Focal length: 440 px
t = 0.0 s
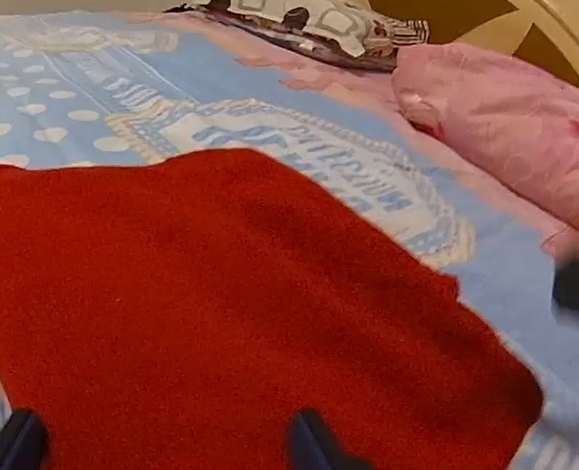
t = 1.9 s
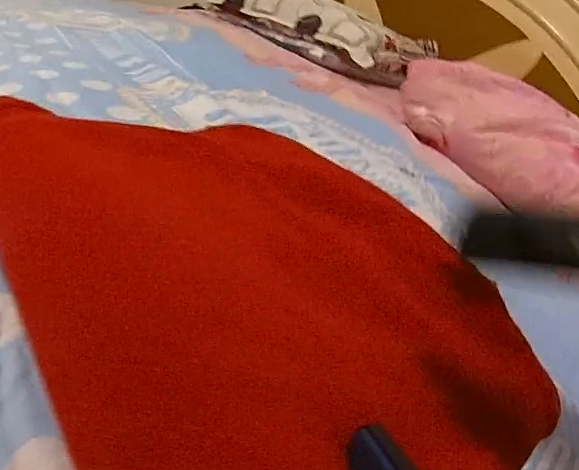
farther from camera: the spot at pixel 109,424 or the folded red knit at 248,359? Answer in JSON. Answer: {"answer": "folded red knit at 248,359"}
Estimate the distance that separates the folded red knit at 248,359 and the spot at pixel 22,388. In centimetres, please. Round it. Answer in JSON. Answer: {"answer_cm": 8}
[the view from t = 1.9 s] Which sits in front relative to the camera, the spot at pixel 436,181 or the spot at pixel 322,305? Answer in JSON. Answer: {"answer": "spot at pixel 322,305"}
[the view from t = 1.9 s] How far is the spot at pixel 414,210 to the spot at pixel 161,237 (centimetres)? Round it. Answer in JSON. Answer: {"answer_cm": 30}
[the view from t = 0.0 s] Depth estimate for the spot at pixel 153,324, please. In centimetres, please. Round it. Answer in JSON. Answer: {"answer_cm": 14}
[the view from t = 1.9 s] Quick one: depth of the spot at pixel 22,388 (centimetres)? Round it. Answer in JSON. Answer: {"answer_cm": 12}
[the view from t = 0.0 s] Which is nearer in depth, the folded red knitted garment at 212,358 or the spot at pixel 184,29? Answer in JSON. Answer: {"answer": "folded red knitted garment at 212,358"}
